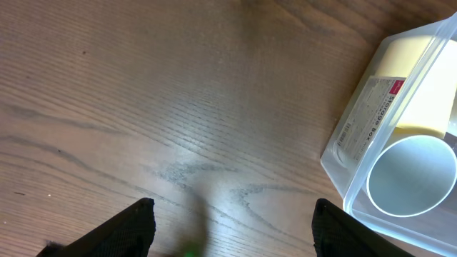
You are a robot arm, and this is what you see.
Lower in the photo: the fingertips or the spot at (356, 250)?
the spot at (356, 250)
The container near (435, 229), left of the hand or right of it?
right
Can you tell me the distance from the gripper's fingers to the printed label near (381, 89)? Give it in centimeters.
19.1 cm
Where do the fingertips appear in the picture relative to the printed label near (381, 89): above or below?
below
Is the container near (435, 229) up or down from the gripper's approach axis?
down
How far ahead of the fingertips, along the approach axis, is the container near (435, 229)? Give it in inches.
5.9 in
